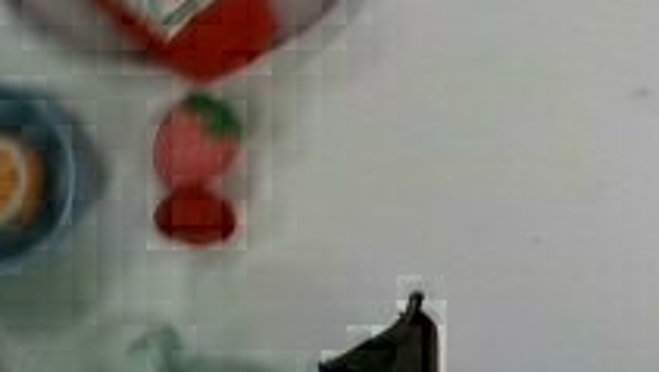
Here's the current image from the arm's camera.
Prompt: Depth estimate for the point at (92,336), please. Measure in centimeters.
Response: ~56.9 cm

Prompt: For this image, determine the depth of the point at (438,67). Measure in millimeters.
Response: ~539 mm

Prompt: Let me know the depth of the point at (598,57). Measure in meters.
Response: ~0.524 m

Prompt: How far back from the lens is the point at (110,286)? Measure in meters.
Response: ~0.568 m

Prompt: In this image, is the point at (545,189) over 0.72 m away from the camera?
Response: No

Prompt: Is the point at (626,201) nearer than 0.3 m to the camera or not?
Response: No

